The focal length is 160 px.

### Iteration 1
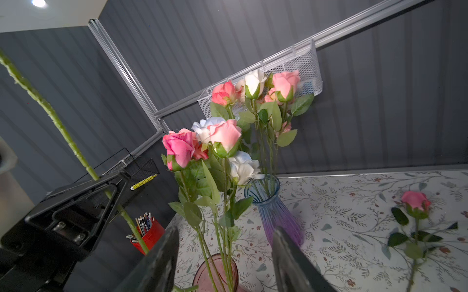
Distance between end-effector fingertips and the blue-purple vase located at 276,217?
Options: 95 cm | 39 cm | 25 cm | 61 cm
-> 39 cm

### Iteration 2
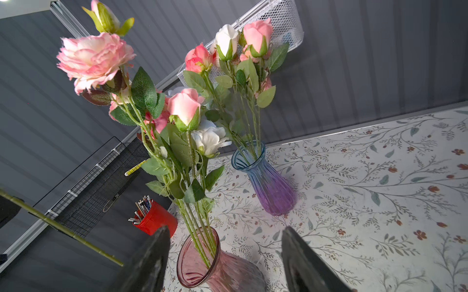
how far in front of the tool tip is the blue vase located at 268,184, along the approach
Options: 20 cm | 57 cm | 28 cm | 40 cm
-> 28 cm
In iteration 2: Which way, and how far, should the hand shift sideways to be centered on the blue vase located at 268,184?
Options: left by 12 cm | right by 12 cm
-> right by 12 cm
